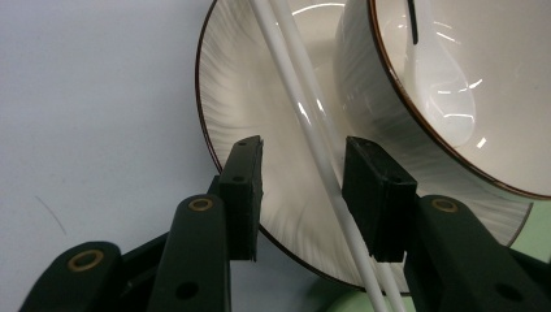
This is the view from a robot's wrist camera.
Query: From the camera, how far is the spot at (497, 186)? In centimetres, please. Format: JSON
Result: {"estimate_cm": 8.2}
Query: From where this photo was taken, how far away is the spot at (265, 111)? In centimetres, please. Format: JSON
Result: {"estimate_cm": 14.2}
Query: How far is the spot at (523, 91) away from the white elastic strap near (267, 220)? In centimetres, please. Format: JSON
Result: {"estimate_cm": null}
